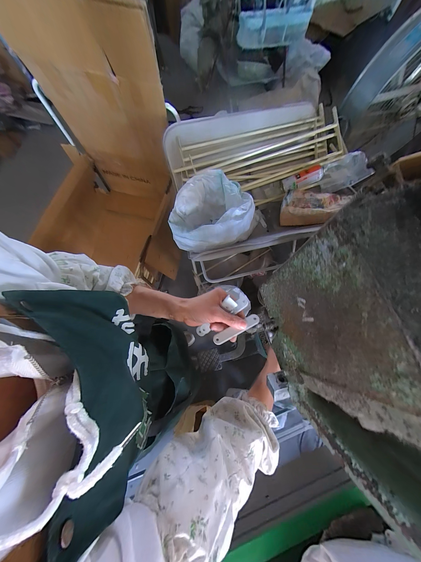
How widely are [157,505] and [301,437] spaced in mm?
1238

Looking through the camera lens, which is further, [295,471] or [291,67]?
[291,67]

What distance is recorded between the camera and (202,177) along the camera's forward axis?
1.973 ft

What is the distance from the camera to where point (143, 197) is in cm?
151.2

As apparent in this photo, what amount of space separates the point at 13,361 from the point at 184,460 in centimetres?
23.6

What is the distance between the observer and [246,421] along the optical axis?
29.2cm

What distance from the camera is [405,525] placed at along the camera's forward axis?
0.289 feet

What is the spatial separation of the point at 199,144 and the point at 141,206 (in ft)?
3.008

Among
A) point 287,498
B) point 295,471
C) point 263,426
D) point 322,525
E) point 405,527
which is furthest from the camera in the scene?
point 295,471

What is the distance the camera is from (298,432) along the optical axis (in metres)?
1.048

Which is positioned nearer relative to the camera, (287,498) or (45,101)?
(287,498)

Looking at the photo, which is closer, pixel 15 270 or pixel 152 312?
pixel 15 270

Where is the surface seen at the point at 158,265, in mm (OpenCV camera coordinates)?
(-333, -101, 1130)

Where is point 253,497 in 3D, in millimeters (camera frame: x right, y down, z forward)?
(125, 631, 519)

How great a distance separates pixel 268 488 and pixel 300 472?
0.367ft

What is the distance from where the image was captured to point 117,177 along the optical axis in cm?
140.7

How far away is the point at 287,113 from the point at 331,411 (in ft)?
3.680

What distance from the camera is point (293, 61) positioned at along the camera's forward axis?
1700 mm

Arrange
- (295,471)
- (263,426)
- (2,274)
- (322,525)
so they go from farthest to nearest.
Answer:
(295,471) > (322,525) > (263,426) > (2,274)

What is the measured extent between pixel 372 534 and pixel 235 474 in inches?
19.55

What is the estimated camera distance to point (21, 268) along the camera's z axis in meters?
0.191

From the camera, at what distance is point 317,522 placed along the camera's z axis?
0.412 meters

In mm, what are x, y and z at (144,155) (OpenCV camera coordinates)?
(-391, -749, 1058)
